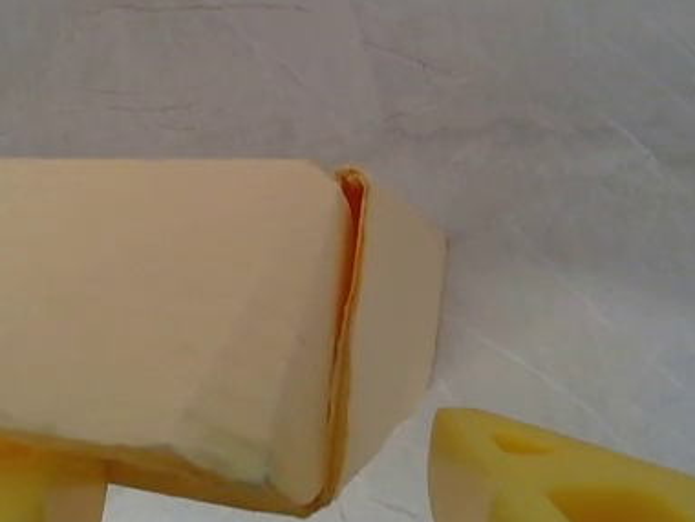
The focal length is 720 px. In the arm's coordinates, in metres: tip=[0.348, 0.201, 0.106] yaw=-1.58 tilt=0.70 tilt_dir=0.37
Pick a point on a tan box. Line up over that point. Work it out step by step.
Tan box: pixel (214, 328)
Where the gripper would land: (264, 447)
Offset right in the image ≈ -0.002 m
Offset up in the image ≈ 0.016 m
Image right, in the arm's axes = (cos(yaw), sin(yaw)) = (cos(-1.58), sin(-1.58)) = (-0.009, -1.000)
Image up, in the arm's axes = (-sin(yaw), cos(yaw)) = (1.000, -0.009)
Move = offset right × image right + offset up × image up = -0.002 × (-0.009, -1.000) + 0.016 × (1.000, -0.009) = (0.016, 0.002) m
Target = tip + move = (0.348, 0.201) + (0.016, 0.002) = (0.364, 0.203) m
Length of the move = √(0.016² + 0.002²) = 0.016 m
Lined up before the move (within 0.02 m)? 0.016 < 0.02, so yes
